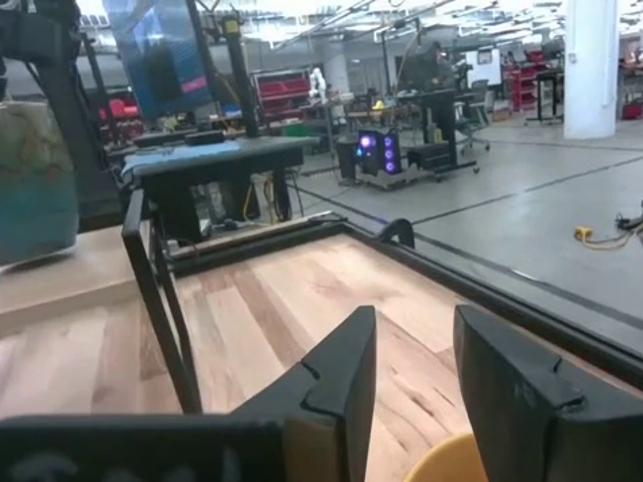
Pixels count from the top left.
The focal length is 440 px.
- What about the brown mug at (6, 176), within 6 inches of the jaw tips?
- no
